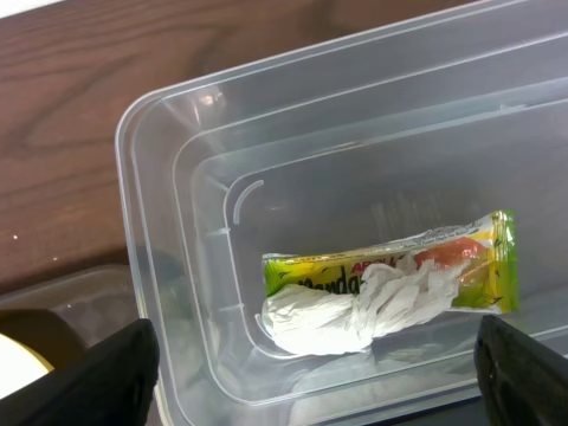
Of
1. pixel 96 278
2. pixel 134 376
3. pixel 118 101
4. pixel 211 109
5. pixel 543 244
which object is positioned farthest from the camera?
pixel 118 101

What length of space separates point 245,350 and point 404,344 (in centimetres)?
9.0

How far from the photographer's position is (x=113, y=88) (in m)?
0.274

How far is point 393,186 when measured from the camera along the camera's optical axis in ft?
0.767

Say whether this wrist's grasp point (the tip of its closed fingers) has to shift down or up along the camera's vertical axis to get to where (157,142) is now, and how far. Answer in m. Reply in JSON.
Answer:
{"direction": "up", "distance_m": 0.063}

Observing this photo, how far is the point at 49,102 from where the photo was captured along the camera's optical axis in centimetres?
27.8

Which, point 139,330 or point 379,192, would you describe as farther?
point 379,192

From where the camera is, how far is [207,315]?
231 mm

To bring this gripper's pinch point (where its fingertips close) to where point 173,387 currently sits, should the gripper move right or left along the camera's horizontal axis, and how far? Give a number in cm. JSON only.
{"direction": "left", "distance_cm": 4.3}

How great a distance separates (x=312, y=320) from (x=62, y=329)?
15.9 centimetres

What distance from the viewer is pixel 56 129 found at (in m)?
0.273

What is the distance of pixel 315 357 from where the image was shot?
0.216 metres

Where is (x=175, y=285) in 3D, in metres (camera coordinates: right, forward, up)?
(-0.041, 0.150, -0.028)

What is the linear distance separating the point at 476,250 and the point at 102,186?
0.761ft

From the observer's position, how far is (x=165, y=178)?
0.168 m

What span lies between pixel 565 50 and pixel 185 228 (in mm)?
270

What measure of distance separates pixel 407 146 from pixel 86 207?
8.30 inches

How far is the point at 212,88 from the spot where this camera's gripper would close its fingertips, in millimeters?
107

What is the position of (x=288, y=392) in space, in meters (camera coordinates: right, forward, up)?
(0.003, 0.215, -0.101)

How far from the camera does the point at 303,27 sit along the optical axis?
26.7cm

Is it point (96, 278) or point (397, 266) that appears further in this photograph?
point (96, 278)

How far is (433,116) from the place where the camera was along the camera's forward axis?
23.9cm

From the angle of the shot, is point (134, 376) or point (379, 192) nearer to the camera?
point (134, 376)

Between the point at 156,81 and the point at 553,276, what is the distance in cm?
28.2

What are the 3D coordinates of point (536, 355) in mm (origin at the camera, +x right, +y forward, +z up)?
(48, 69, -27)

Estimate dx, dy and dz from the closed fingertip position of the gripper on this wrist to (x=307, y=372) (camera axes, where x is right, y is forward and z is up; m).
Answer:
(0.007, 0.122, -0.055)

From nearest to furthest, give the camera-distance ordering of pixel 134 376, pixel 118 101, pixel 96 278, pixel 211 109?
pixel 134 376, pixel 211 109, pixel 96 278, pixel 118 101
